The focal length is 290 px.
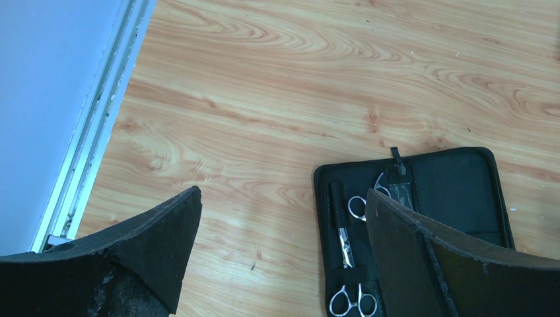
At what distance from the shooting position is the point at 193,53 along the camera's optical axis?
14.88 inches

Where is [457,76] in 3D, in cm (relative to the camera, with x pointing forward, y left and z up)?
(38.8, -23.7, 11.6)

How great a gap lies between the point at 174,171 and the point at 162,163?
0.019m

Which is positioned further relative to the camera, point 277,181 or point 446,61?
point 446,61

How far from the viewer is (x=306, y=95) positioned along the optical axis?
37.4 centimetres

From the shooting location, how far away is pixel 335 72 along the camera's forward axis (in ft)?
1.251

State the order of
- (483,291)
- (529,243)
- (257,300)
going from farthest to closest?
1. (529,243)
2. (257,300)
3. (483,291)

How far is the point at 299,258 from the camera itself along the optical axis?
1.114 ft

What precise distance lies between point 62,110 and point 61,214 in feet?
0.437

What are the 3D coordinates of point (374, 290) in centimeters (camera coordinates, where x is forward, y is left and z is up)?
(32.7, -10.3, -14.9)

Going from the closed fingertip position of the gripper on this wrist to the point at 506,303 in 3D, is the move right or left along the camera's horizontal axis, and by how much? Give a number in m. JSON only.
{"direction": "right", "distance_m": 0.046}

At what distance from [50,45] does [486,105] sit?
54.8 cm

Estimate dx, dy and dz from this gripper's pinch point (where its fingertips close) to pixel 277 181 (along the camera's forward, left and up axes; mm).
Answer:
(204, 8, -8)

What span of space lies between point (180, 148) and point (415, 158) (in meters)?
0.292

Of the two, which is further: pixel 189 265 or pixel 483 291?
pixel 189 265

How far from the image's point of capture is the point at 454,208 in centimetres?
33.3

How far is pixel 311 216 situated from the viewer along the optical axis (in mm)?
348

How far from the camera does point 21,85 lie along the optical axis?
301 millimetres

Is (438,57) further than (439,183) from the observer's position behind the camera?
Yes

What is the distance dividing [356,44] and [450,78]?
0.137 m

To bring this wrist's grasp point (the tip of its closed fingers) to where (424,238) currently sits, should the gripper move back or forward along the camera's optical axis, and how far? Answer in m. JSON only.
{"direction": "back", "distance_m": 0.062}

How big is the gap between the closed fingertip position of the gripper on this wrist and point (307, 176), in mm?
209

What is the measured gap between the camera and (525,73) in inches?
15.49

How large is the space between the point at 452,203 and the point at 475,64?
0.205 meters

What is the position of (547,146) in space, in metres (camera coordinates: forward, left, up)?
(0.376, -0.349, 0.019)

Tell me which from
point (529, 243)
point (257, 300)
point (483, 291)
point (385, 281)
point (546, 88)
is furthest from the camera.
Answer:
point (546, 88)

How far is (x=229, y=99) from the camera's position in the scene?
1.212 feet
